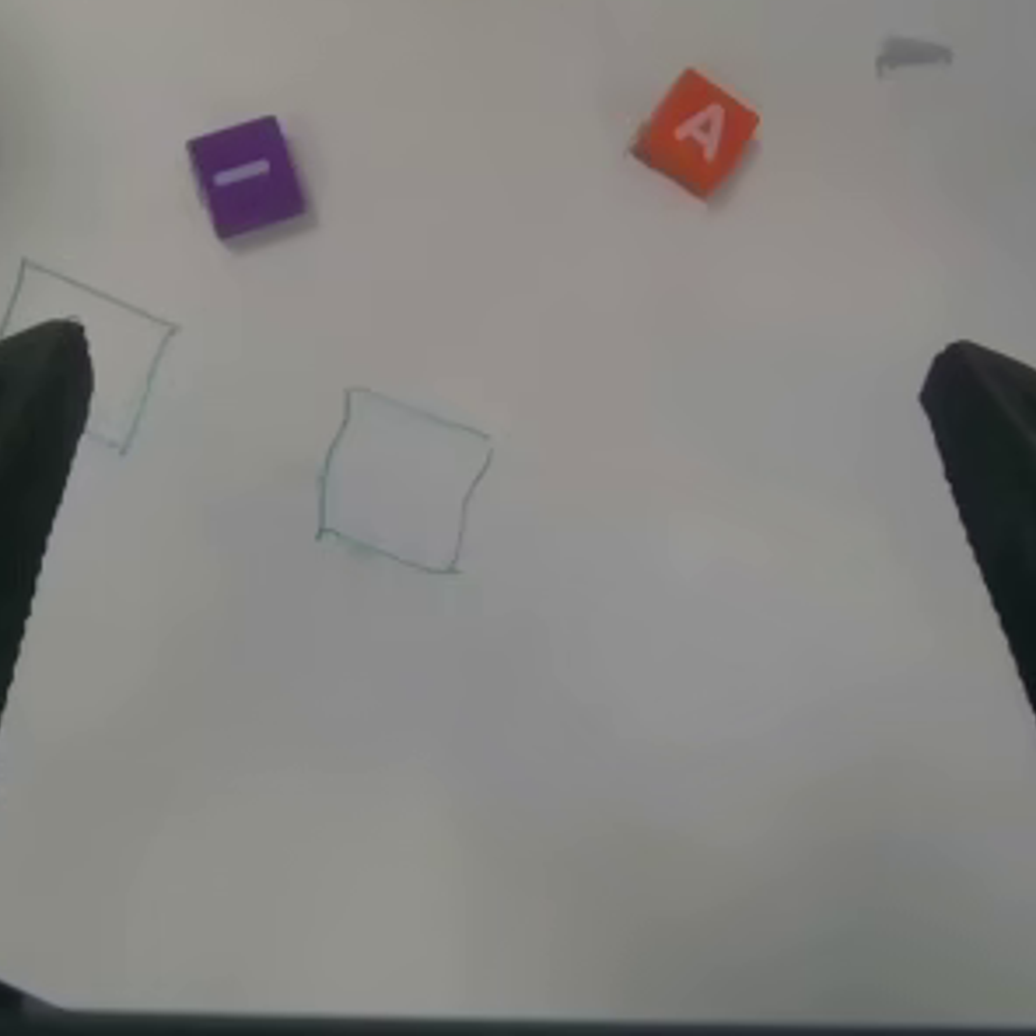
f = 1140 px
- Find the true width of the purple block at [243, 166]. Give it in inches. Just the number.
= 1.1
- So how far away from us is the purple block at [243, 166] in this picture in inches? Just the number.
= 13.9
